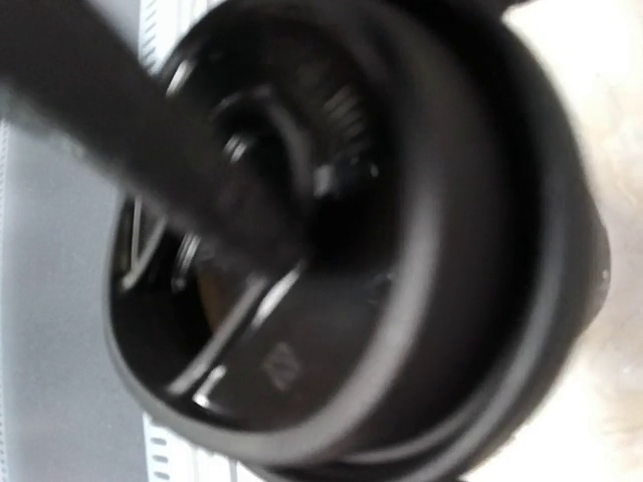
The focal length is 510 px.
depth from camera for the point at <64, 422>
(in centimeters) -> It's 39.5 cm away.
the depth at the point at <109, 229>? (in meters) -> About 0.360 m from the camera.
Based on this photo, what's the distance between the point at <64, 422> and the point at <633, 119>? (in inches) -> roughly 17.5 in
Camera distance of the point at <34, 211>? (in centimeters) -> It's 48.2 cm away.
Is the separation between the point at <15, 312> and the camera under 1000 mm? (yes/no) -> Yes
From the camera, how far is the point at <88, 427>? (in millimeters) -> The camera is 363 mm from the point at <88, 427>.
